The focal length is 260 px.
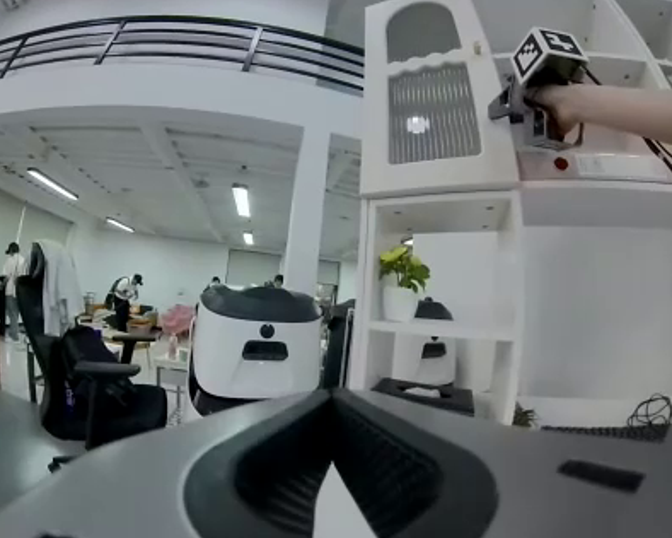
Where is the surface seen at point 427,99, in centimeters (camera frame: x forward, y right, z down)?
(47.6, 19.6, -35.9)

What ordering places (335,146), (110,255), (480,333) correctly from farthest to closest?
1. (110,255)
2. (335,146)
3. (480,333)

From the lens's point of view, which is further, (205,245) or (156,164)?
(205,245)

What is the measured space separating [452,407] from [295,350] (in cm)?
63.6

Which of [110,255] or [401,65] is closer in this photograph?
[401,65]

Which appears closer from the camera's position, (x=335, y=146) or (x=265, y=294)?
(x=265, y=294)

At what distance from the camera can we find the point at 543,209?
0.445 metres

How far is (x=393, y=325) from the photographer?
471 mm

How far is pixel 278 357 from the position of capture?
2.988 ft

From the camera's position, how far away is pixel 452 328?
1.366 ft

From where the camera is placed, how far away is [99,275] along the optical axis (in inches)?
168.30

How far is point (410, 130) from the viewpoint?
484 millimetres

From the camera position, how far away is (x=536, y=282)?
3.201 ft

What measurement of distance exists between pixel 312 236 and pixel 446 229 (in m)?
1.332

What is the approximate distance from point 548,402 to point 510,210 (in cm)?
44.4

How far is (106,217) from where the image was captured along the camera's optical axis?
4.311 m

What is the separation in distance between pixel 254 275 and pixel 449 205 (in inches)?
191.43

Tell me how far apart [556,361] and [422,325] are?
2.973ft

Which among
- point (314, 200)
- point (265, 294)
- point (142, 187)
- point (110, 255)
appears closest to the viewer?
point (265, 294)

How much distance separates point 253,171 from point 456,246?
261.0 cm

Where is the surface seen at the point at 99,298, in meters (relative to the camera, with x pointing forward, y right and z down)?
(4.254, -4.979, 0.619)

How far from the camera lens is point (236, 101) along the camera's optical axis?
5.695ft

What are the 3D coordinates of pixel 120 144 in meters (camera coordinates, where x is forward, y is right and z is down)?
(2.302, -2.524, -1.473)
